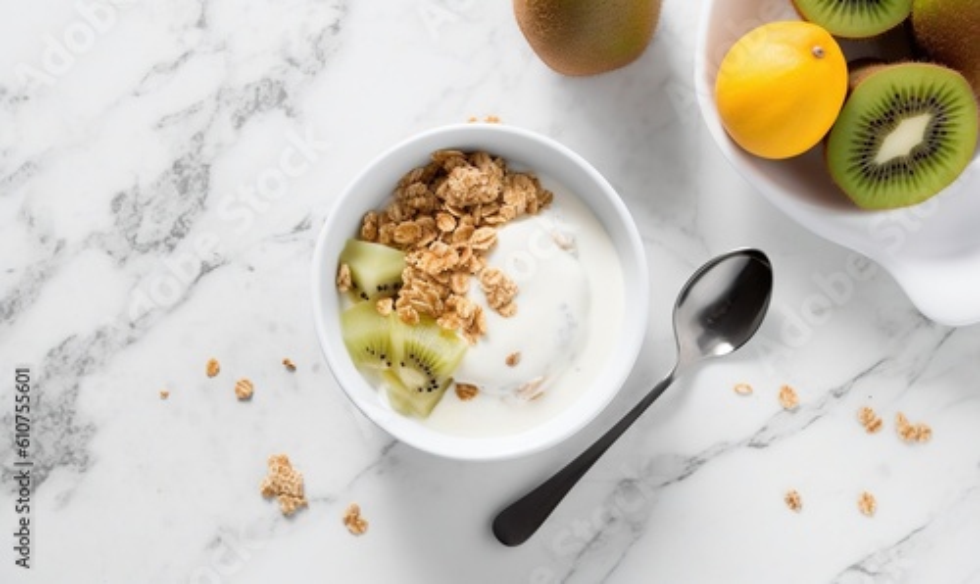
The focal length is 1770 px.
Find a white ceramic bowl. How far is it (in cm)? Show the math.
Location: (538, 163)
Endpoints: (447, 128), (514, 453)
Size in the image = sqrt((514 - 447)^2 + (453 - 128)^2) = 332 px
Actual size ≈ 12.6 cm
Distance from the camera = focal length * actual size / size in the image = 1770 * 12.6 / 332 = 67.2 cm
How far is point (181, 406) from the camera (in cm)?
72.3
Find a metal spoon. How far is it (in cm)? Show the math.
Location: (698, 336)
Endpoints: (506, 543), (765, 257)
Size in the image = sqrt((765 - 506)^2 + (543 - 257)^2) = 386 px
Actual size ≈ 15.5 cm
Distance from the camera = focal length * actual size / size in the image = 1770 * 15.5 / 386 = 71.1 cm
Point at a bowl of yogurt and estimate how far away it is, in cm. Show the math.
Location: (500, 292)
Endpoints: (461, 124), (516, 453)
Size in the image = sqrt((516 - 461)^2 + (453 - 124)^2) = 334 px
Actual size ≈ 12.7 cm
Distance from the camera = focal length * actual size / size in the image = 1770 * 12.7 / 334 = 67.3 cm
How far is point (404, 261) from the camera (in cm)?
67.0
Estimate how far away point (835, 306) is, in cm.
72.5
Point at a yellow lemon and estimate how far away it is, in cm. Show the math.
Location: (781, 89)
Endpoints: (743, 147), (820, 28)
Size in the image = sqrt((820 - 743)^2 + (147 - 28)^2) = 142 px
Actual size ≈ 5.2 cm
Distance from the camera = focal length * actual size / size in the image = 1770 * 5.2 / 142 = 64.8 cm
